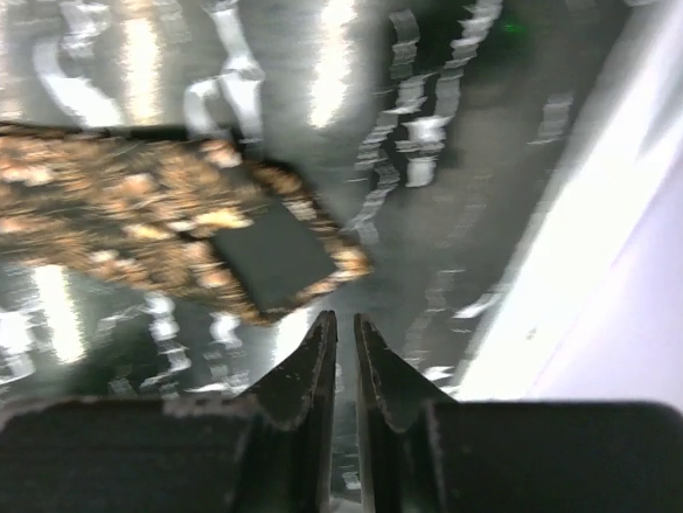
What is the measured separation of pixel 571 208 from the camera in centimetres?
16.9

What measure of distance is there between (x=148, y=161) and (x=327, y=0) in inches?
3.44

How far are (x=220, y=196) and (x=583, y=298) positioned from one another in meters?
0.155

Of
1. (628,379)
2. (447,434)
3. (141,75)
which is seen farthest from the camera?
(628,379)

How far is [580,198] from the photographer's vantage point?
16.6 centimetres

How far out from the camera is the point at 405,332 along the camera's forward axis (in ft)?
0.706

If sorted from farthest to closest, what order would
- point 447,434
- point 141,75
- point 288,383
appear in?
point 141,75, point 288,383, point 447,434

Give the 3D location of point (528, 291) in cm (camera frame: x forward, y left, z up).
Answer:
(19.3, -8.0, -1.5)

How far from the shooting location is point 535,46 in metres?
0.141

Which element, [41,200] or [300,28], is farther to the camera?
[41,200]

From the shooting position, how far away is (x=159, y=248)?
19.7 cm

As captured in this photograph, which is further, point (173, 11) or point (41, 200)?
point (41, 200)

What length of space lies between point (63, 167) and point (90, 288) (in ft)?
0.232

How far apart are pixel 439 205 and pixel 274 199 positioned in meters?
0.064

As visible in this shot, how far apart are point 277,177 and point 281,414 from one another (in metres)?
0.119

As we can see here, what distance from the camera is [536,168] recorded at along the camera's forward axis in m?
0.163

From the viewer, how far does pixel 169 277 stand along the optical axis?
207 mm

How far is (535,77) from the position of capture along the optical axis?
0.146 m

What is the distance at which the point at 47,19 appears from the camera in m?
0.158

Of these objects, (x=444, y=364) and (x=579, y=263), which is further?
(x=444, y=364)

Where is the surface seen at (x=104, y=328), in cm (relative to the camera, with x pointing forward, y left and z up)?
(24.4, 12.6, -3.9)

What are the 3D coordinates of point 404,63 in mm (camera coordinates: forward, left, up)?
(150, -21, 63)
